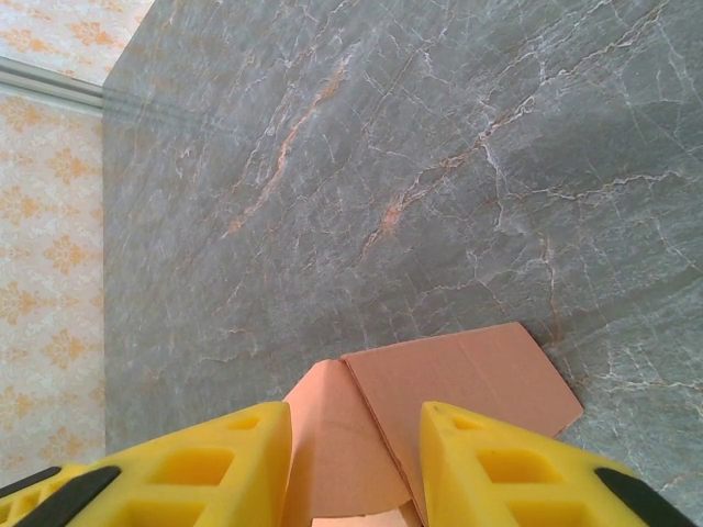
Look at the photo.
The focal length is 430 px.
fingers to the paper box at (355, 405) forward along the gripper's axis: 0.006 m
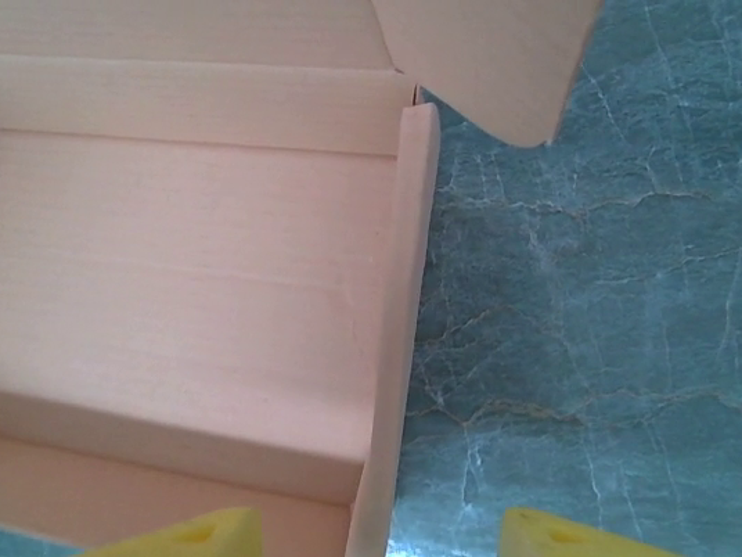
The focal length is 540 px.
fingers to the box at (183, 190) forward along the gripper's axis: 0.094 m
